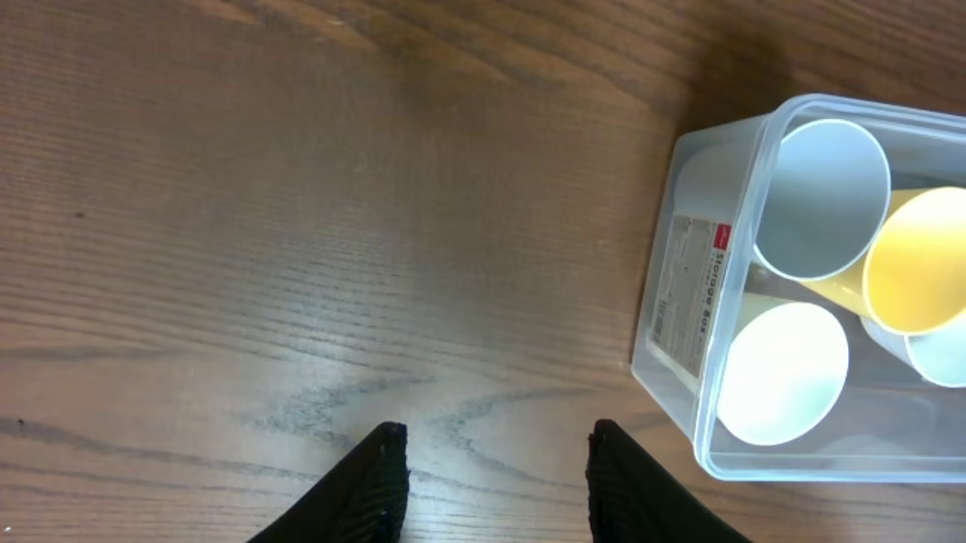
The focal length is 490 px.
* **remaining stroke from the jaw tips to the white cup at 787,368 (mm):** 130
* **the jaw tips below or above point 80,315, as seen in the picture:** below
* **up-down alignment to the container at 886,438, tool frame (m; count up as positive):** -0.219
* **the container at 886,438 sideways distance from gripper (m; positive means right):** +0.321
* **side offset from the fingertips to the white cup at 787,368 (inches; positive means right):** +6.0
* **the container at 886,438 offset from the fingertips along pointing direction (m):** 0.222
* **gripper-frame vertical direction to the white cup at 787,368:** down
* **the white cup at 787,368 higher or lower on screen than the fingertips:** higher
